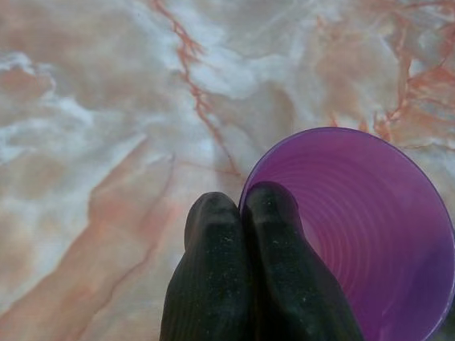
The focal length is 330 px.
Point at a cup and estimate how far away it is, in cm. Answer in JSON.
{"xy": [375, 256], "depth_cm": 13.5}
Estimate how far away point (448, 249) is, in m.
0.111
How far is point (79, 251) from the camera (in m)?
0.176
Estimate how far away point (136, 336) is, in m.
0.160
